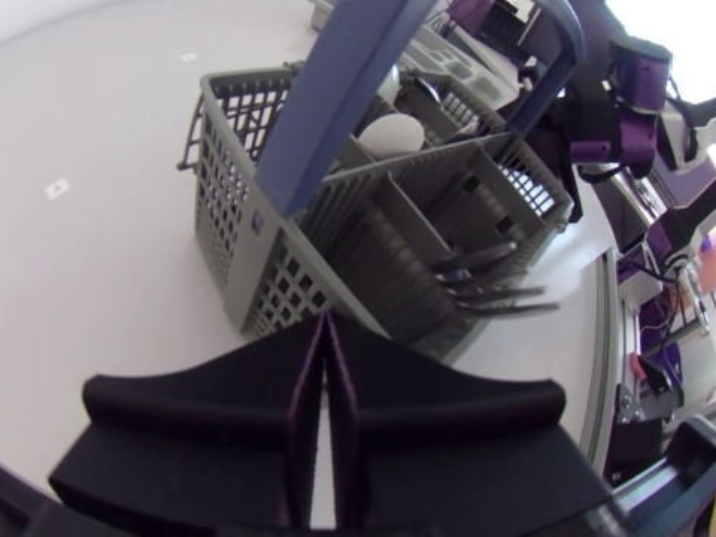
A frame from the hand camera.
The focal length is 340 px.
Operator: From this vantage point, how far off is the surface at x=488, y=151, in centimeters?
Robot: About 23.0 centimeters
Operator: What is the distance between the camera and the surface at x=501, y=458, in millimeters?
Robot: About 40 millimeters
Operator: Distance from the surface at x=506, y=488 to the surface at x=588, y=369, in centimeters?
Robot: About 40.7 centimeters
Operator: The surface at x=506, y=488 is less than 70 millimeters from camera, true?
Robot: Yep
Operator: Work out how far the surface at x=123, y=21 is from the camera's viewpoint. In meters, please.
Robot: About 0.296 meters
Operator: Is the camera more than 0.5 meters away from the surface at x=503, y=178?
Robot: Nope
